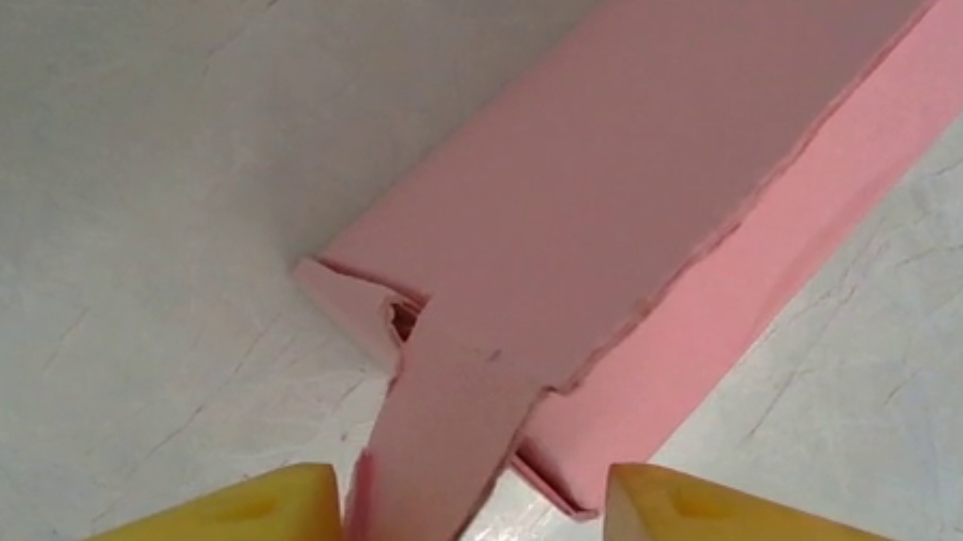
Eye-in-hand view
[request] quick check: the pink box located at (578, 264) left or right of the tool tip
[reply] Right.
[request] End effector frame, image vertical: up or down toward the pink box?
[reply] Up.
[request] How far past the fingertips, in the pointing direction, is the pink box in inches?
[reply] 0.4 in.
